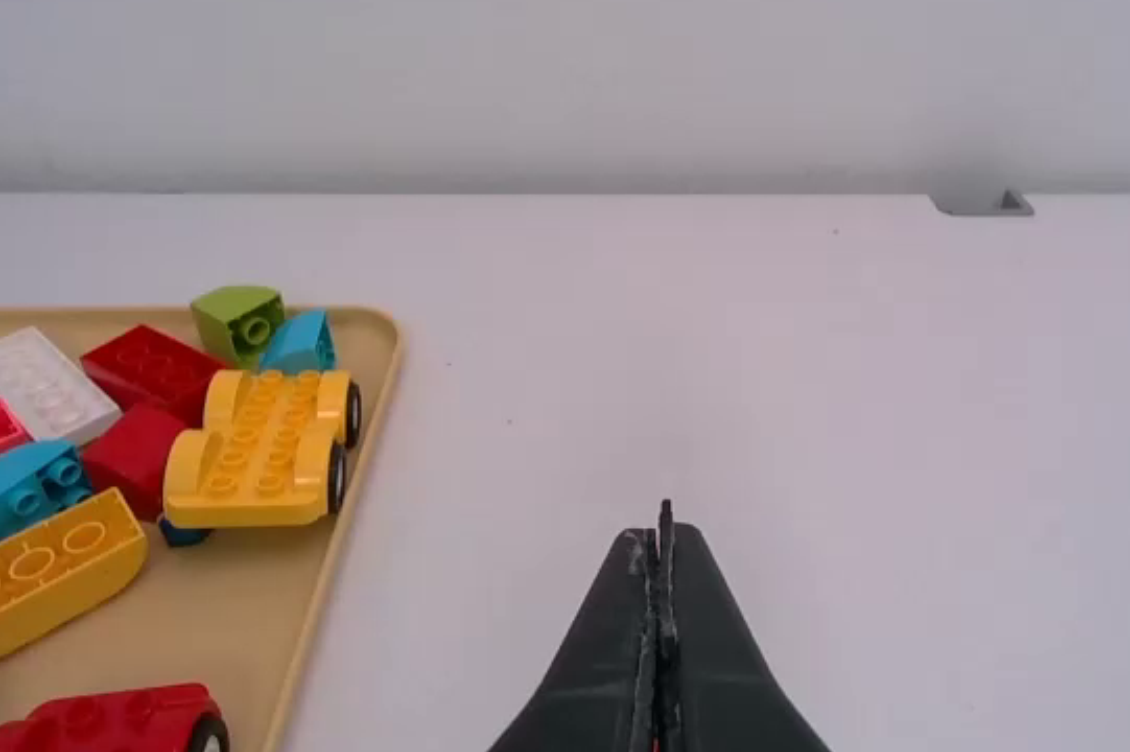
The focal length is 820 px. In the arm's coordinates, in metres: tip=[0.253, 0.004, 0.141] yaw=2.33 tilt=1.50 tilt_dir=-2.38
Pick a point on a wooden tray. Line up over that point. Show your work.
Wooden tray: at (220, 613)
Spot straight below the gripper: below the image
Gap right in the image ≈ -0.153 m
Gap up in the image ≈ 0.125 m
Image right, in the arm's axes = (cos(yaw), sin(yaw)) = (cos(2.33), sin(2.33)) = (-0.688, 0.725)
Image up, in the arm's axes = (-sin(yaw), cos(yaw)) = (-0.725, -0.688)
Move = gap right × image right + gap up × image up = -0.153 × (-0.688, 0.725) + 0.125 × (-0.725, -0.688) = (0.015, -0.197) m
Target = tip + move = (0.253, 0.004) + (0.015, -0.197) = (0.268, -0.193) m
Length of the move = √(0.015² + (-0.197)²) = 0.198 m
Already lined up (within 0.02 m)? 0.198 ≥ 0.02, so no
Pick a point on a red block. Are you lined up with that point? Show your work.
Red block: at (147, 364)
Spot straight below the gripper: below the image
Gap right in the image ≈ -0.225 m
Gap up in the image ≈ 0.231 m
Image right, in the arm's axes = (cos(yaw), sin(yaw)) = (cos(2.33), sin(2.33)) = (-0.688, 0.725)
Image up, in the arm's axes = (-sin(yaw), cos(yaw)) = (-0.725, -0.688)
Move = gap right × image right + gap up × image up = -0.225 × (-0.688, 0.725) + 0.231 × (-0.725, -0.688) = (-0.013, -0.322) m
Target = tip + move = (0.253, 0.004) + (-0.013, -0.322) = (0.240, -0.318) m
Length of the move = √((-0.013)² + (-0.322)²) = 0.322 m
Lined up (within 0.02 m)? 0.322 ≥ 0.02, so no
